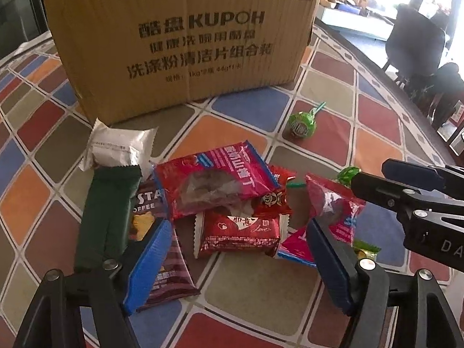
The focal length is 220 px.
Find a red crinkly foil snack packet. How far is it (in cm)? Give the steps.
Location: (196, 183)
Edges: (164, 191), (265, 164)
Apparent size = √((265 - 164)² + (191 - 164)²) = 105 px
Physical size ≈ 7.7 cm
Distance from the camera = focal length · physical size / apparent size = 220 · 7.7 / 105 = 16.1 cm
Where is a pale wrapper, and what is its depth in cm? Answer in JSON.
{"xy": [111, 146], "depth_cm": 14.9}
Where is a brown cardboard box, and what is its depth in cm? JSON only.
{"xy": [151, 31], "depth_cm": 13.1}
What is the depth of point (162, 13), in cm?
12.3
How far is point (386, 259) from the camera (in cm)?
13.9
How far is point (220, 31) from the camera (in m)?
0.155
